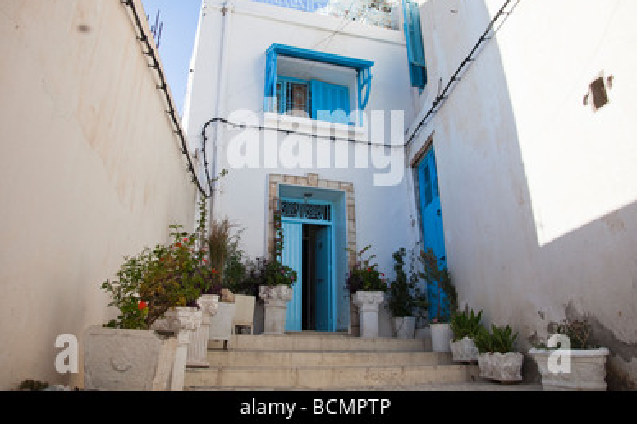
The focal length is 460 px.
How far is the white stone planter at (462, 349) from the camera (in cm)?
452.0
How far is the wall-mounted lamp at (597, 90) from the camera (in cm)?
351.0
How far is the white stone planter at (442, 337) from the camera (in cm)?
505.9
